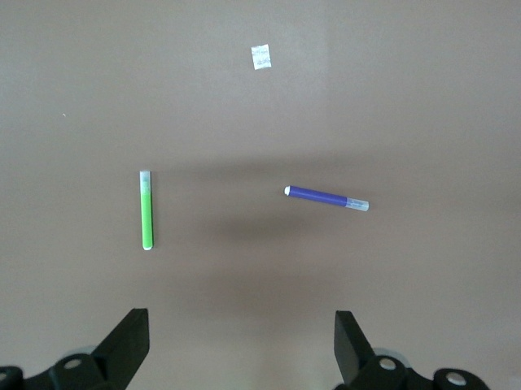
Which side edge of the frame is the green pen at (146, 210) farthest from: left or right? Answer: right
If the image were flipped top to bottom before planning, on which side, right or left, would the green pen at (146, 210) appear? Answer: left
